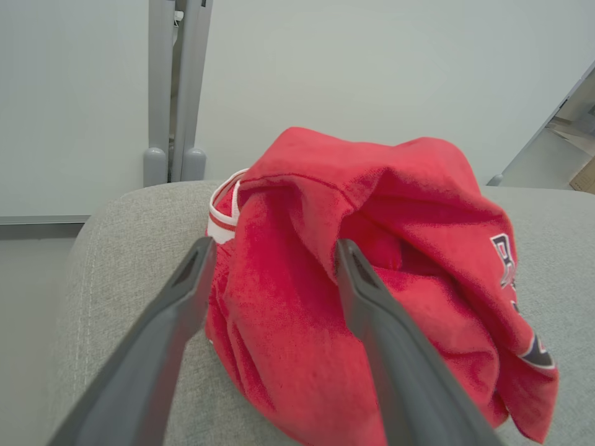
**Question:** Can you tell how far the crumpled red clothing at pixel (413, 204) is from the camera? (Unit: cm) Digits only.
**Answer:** 12.8

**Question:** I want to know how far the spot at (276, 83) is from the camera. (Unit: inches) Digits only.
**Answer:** 21.0

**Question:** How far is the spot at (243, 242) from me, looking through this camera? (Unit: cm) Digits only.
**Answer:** 13.4

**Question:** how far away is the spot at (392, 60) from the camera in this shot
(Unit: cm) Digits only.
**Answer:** 58.9

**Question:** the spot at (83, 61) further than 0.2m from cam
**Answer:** yep

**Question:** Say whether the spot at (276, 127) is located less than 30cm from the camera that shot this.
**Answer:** nope

